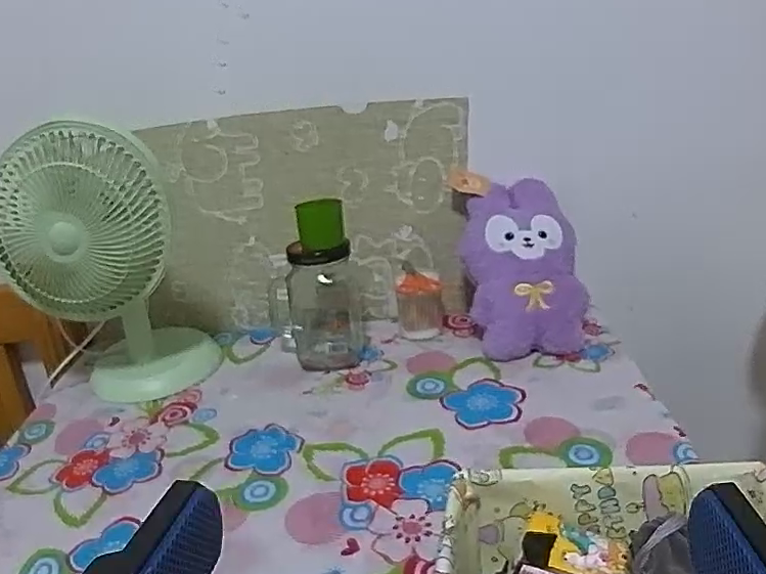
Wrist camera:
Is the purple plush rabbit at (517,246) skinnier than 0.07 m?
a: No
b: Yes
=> a
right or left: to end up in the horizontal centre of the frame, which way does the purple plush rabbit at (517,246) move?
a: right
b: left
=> b
